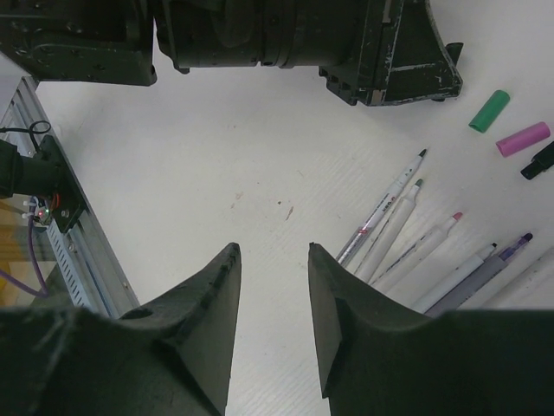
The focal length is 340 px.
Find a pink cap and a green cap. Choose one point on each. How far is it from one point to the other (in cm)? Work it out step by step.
Pink cap: pixel (535, 133), depth ≈ 23.1 cm
Green cap: pixel (499, 100), depth ≈ 24.5 cm
Difference in the image plane ≈ 3.2 cm
Depth difference = 24.5 − 23.1 = 1.4 cm
Straight-line distance = √(difference in the image plane² + depth difference²) = √(3.2² + 1.4²) = 3.5 cm
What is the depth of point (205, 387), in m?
0.07
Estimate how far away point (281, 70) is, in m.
0.36
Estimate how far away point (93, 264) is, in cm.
50.1
